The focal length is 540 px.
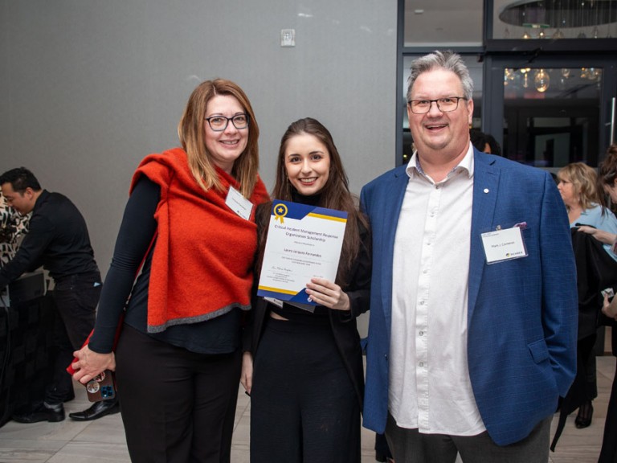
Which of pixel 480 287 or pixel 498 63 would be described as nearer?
pixel 480 287

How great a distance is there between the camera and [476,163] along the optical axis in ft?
5.38

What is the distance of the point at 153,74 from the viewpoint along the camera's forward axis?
16.1 feet

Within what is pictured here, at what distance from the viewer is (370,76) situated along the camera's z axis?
484 centimetres

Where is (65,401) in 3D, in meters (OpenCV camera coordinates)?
(-1.84, 1.28, 4.05)

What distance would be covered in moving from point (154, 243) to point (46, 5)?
431 cm

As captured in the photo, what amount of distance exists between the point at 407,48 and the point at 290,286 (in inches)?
152

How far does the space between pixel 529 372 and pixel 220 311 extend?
0.97 meters

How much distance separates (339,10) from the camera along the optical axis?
15.7 ft

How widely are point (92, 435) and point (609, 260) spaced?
3292mm

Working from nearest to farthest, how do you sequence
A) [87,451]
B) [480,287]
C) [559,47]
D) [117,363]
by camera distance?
1. [480,287]
2. [117,363]
3. [87,451]
4. [559,47]

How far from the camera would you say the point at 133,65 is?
4.93 metres

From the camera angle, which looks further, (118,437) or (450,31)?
(450,31)

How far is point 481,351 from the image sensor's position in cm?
152

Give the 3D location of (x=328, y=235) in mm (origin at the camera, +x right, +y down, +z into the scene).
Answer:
(64, 12, 1732)

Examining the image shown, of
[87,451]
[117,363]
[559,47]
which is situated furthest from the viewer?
[559,47]

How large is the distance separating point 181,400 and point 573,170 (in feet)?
10.7

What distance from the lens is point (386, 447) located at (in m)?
2.89

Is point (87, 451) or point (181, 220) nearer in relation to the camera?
point (181, 220)

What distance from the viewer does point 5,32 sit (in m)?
5.02

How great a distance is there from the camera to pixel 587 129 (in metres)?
5.06

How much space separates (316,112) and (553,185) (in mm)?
3514

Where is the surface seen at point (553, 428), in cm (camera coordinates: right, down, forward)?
(167, 134, 366)
